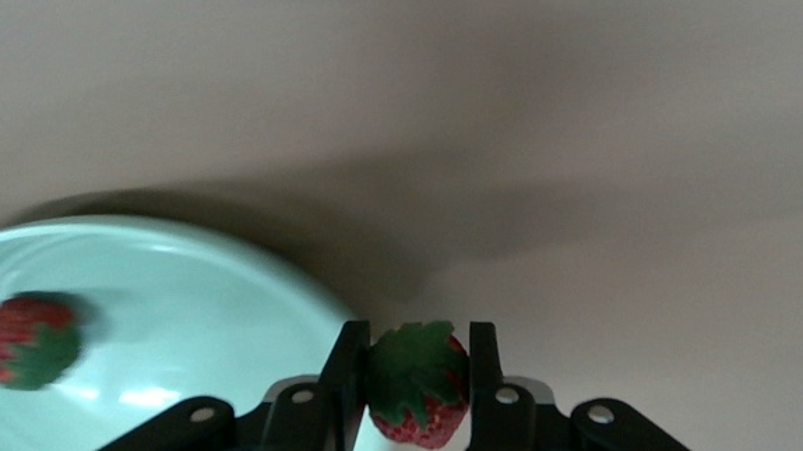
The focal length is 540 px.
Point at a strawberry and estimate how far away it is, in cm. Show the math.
Position in the image: (416, 369)
Opposite edges: (417, 323), (417, 444)
Size in pixels = 444 − 323 = 121 px
Real size ≈ 3.1 cm
Depth = focal length × real size ÷ size in pixels = 540 × 3.1 ÷ 121 = 13.8 cm
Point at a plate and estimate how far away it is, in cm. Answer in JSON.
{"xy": [197, 313], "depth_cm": 22.6}
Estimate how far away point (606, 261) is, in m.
0.226
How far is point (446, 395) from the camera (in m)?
0.136
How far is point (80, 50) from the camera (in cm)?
17.7
